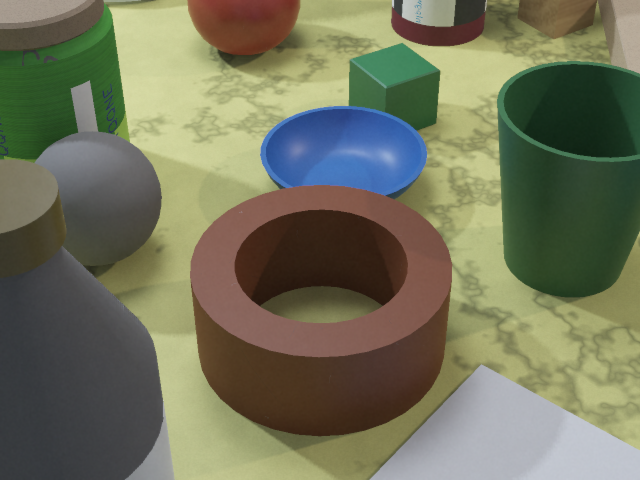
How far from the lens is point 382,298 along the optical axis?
1.670 feet

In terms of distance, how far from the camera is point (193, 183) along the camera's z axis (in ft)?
1.933

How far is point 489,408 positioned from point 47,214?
0.857 feet

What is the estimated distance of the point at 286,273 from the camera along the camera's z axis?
20.17 inches

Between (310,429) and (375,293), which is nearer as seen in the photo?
(310,429)

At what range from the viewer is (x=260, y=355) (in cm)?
42.6

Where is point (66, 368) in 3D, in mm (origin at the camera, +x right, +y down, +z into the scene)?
(-63, 32, 263)

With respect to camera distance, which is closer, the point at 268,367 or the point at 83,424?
the point at 83,424

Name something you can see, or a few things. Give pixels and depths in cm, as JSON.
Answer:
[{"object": "block", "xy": [396, 85], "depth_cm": 59.8}, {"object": "cup", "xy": [565, 194], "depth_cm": 46.8}]

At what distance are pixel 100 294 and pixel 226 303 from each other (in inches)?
6.60

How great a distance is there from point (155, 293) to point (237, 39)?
21.4cm

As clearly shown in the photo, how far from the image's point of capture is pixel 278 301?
51.4 cm

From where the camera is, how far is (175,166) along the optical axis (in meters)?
0.602

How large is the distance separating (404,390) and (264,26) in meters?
0.299

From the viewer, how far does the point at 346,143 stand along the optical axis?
0.605 m

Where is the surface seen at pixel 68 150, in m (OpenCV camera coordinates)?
(-0.119, -0.042, 0.499)

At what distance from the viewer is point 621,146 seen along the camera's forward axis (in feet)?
1.713
